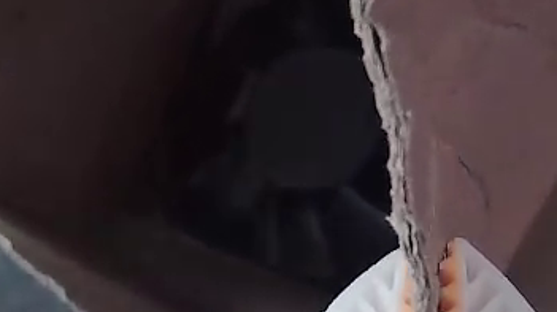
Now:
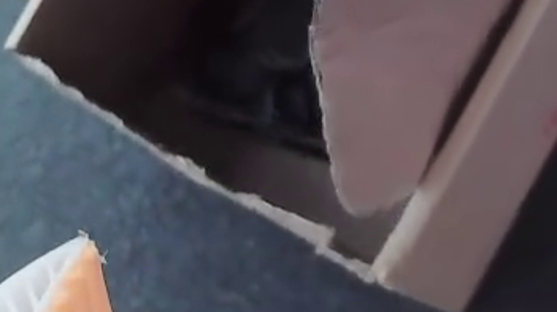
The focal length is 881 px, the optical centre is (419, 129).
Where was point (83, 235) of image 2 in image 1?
out of view
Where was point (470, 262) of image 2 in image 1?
out of view
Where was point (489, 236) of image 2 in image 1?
out of view
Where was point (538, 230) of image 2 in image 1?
out of view
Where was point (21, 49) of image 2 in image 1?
out of view
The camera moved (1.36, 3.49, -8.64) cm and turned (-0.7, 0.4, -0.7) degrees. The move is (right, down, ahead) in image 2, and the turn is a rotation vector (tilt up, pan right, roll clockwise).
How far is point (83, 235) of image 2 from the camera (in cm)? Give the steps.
Match in image 1: out of view, so can't triangulate
Depth ≈ 36.0 cm
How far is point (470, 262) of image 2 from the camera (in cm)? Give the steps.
Match in image 1: out of view, so can't triangulate
Depth ≈ 28.6 cm
